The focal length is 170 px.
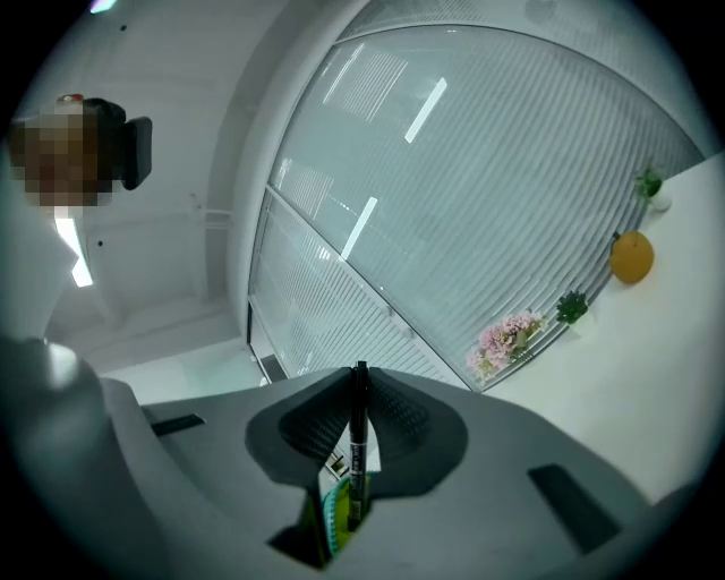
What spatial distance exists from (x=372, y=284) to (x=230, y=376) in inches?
85.90

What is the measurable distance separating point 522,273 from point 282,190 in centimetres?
119.1

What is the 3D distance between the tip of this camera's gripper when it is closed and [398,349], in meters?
0.495

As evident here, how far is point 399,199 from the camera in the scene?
0.493 metres

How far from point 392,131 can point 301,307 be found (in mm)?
903

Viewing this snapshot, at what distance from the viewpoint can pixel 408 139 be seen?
0.430m

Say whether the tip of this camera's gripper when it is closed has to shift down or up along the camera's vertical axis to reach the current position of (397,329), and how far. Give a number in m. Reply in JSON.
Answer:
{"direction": "down", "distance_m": 0.089}

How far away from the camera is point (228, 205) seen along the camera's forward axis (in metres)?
1.634

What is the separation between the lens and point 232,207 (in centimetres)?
162.7

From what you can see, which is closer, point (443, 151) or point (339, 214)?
point (443, 151)

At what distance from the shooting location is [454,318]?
44.2cm

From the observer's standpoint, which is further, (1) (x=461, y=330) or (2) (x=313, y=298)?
(2) (x=313, y=298)

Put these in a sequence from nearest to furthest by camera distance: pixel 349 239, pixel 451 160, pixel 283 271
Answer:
pixel 451 160, pixel 349 239, pixel 283 271

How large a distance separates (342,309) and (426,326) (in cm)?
34.9

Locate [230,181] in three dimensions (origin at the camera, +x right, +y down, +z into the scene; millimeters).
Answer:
(-1521, -1199, 1486)

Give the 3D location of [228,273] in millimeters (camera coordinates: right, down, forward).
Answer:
(-1893, -178, 2035)

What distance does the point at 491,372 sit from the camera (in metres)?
0.302

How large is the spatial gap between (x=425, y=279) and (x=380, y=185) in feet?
1.132

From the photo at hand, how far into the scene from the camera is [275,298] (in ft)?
3.751

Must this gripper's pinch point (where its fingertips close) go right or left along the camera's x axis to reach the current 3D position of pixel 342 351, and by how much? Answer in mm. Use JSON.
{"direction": "left", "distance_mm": 86}

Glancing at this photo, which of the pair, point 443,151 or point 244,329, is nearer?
point 443,151

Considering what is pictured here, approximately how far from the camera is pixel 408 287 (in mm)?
522

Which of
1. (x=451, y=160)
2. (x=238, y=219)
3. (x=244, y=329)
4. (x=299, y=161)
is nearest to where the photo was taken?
(x=451, y=160)

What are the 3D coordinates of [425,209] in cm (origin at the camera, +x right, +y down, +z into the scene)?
(17.8, -22.1, 44.9)

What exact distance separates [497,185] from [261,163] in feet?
4.901

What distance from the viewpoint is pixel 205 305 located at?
2021 mm

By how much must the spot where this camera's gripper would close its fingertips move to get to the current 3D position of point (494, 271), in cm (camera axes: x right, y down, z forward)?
(33.4, -9.0, 25.7)
